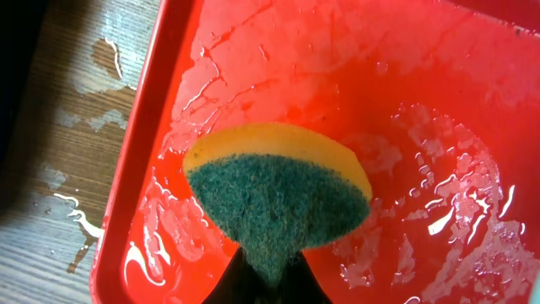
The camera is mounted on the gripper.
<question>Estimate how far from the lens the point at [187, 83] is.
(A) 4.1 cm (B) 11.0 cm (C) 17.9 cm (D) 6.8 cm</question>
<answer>C</answer>
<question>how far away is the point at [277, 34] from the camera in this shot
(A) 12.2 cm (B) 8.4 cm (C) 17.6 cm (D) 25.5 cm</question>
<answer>C</answer>
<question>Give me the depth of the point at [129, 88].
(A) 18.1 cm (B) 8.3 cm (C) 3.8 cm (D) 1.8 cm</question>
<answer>A</answer>
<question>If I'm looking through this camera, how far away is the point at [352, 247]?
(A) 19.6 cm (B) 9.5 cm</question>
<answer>A</answer>
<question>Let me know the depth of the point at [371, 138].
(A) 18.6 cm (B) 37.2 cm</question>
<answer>A</answer>
